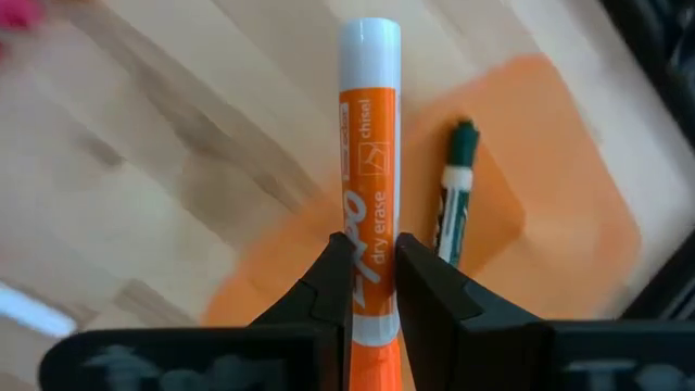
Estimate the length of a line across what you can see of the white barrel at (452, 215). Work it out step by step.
Real size ≈ 1.6 cm
Opposite edges: (438, 214), (467, 217)
Apparent size = √((467 − 438)² + (217 − 214)²) = 29 px
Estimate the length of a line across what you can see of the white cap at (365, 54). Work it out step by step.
Real size ≈ 1.6 cm
Opposite edges: (340, 54), (400, 54)
Apparent size = 400 − 340 = 60 px
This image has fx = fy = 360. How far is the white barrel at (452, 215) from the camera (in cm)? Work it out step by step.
Depth = focal length × real size / apparent size = 360 × 1.6 / 29 = 19.9 cm
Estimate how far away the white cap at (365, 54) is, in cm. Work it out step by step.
Depth = focal length × real size / apparent size = 360 × 1.6 / 60 = 9.6 cm
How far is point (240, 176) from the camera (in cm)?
19.3
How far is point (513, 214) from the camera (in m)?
0.235
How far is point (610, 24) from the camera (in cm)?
23.4
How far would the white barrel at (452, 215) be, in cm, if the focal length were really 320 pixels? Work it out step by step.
Depth = focal length × real size / apparent size = 320 × 1.6 / 29 = 17.7 cm
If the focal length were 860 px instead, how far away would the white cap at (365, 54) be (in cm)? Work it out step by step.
Depth = focal length × real size / apparent size = 860 × 1.6 / 60 = 22.9 cm
